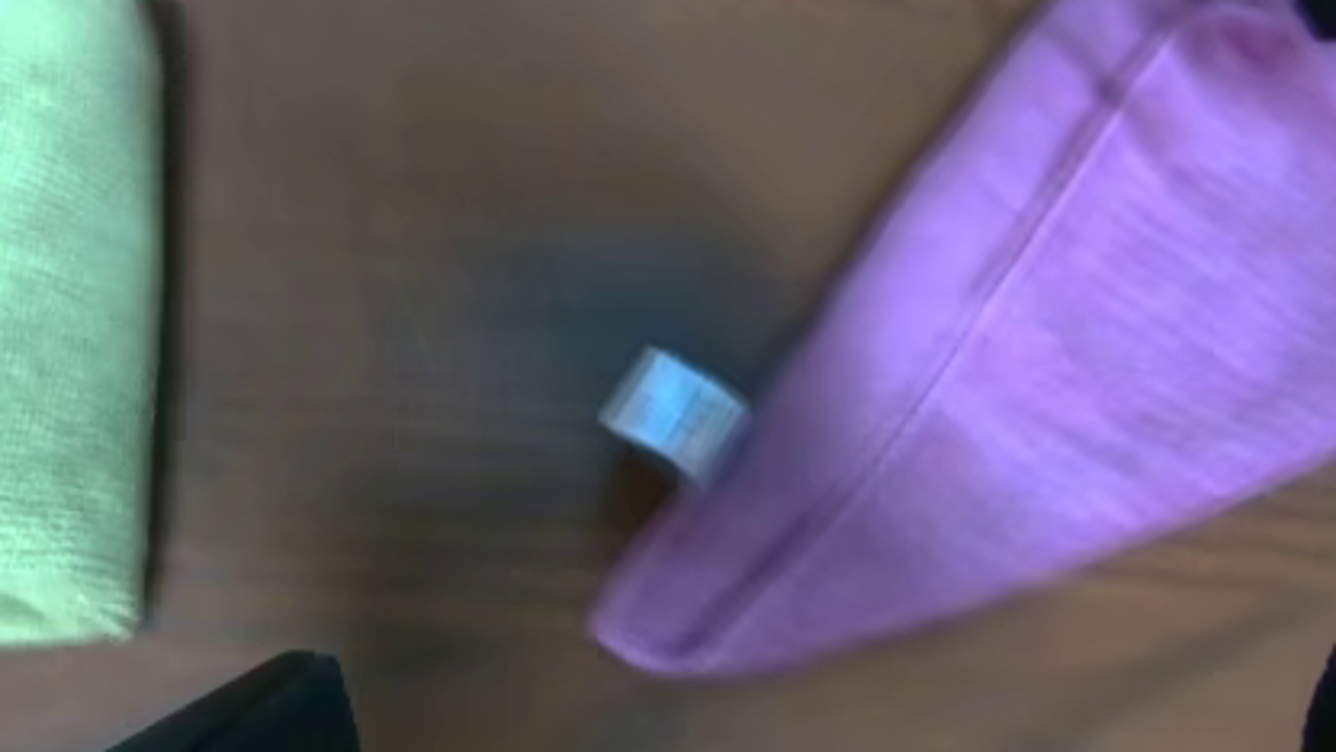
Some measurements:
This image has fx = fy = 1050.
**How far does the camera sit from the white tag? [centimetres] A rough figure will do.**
22

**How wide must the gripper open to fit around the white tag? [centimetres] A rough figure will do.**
3

